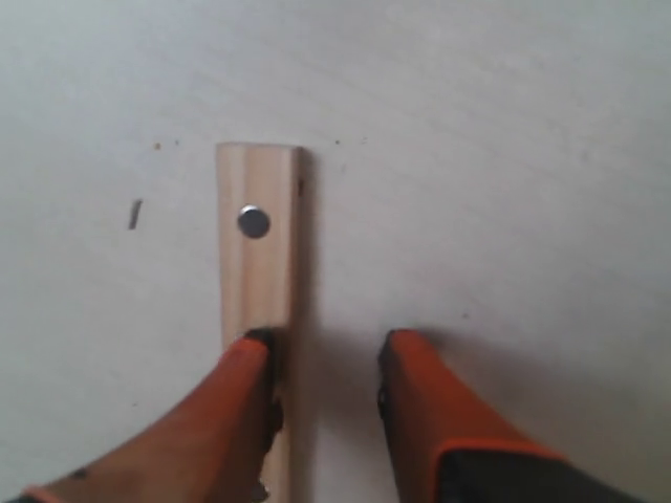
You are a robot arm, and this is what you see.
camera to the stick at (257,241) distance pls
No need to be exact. Approximately 11 centimetres.
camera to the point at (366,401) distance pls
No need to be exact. Approximately 12 centimetres.
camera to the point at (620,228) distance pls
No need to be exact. Approximately 10 centimetres.
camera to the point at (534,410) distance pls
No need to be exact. Approximately 11 centimetres.
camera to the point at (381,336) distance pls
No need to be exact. Approximately 12 centimetres.
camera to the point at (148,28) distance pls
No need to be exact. Approximately 11 centimetres.
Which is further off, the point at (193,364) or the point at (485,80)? The point at (193,364).
